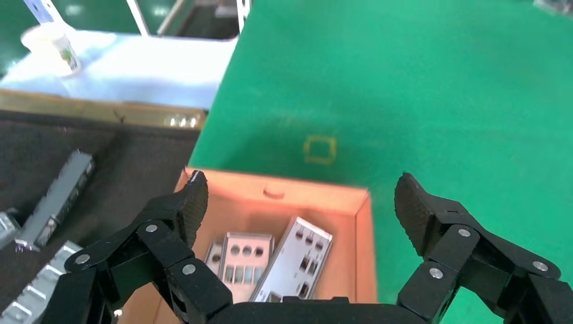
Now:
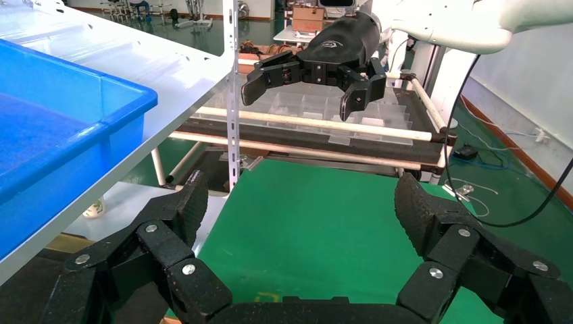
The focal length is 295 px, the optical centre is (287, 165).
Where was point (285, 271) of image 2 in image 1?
[338, 110]
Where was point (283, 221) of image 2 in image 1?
[323, 51]
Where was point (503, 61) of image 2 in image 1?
out of view
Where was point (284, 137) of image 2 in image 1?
out of view
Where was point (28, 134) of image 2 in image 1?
out of view
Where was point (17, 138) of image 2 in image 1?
out of view
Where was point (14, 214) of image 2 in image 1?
out of view
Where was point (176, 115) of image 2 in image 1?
out of view
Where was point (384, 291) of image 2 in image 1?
[475, 127]
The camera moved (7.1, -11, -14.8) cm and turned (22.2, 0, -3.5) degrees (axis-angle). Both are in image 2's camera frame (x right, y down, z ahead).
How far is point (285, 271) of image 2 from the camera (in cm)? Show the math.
Same point in image 1: (338, 110)
Lens distortion: small
With the camera's turn undone = (338, 110) rotated by (-22.2, 0, 3.5) degrees = (338, 229)
Disparity in x = 338 − 285 = 53 px
Pixels from centre = 338 − 287 = 51 px
Depth = (focal length × move right − pixels from centre × move ahead) ÷ disparity = (295 × 7.1 − 51 × (-14.8)) ÷ 53 = (2094.5 − (-754.8)) ÷ 53 = 2849.3 ÷ 53 = 53.8 cm
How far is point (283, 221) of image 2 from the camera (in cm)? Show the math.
Same point in image 1: (323, 51)
Lens distortion: small
With the camera's turn undone = (323, 51) rotated by (-22.2, 0, 3.5) degrees = (324, 173)
Disparity in y = 173 − 221 = -48 px
Pixels from centre = 173 − 165 = 8 px
Depth = (focal length × move down − pixels from centre × move ahead) ÷ disparity = (295 × (-11) − 8 × (-14.8)) ÷ (-48) = (-3245 − (-118.4)) ÷ (-48) = -3126.6 ÷ (-48) = 65.1 cm
